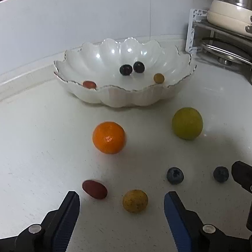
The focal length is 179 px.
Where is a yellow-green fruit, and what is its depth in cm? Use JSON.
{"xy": [187, 122], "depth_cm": 24.0}
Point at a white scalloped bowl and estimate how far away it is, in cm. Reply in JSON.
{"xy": [170, 91], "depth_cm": 27.4}
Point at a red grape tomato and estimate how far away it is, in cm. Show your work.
Location: (95, 189)
Edges: (82, 183), (107, 195)
Size in the image = sqrt((107 - 82)^2 + (195 - 183)^2) = 28 px
Physical size: about 3.2 cm
Depth = focal length * physical size / size in the image = 179 * 3.2 / 28 = 20.5 cm
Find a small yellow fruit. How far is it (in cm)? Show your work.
Location: (135, 200)
Edges: (122, 201), (148, 201)
Size in the image = 148 - 122 = 26 px
Physical size: about 2.8 cm
Depth = focal length * physical size / size in the image = 179 * 2.8 / 26 = 19.3 cm
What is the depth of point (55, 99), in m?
0.350
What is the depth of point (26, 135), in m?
0.283
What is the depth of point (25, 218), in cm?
18.7
